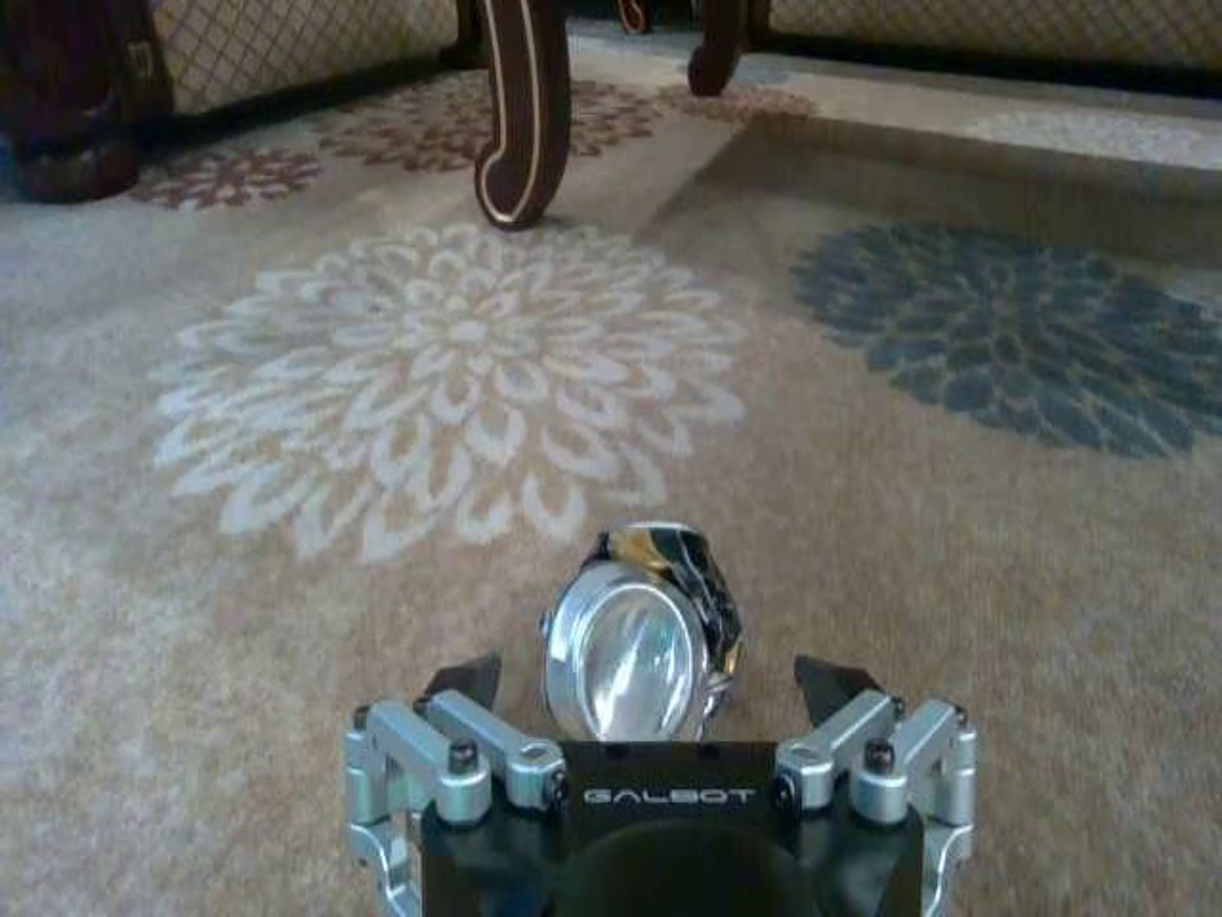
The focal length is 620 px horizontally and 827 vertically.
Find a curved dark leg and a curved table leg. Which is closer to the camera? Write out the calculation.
Curved dark leg: at (711, 67), depth ≈ 119.7 cm
Curved table leg: at (520, 167), depth ≈ 64.9 cm
Depths: 64.9 < 119.7
Closer to the camera: curved table leg
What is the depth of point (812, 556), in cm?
33.5
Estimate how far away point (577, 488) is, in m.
0.373
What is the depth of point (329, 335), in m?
0.504
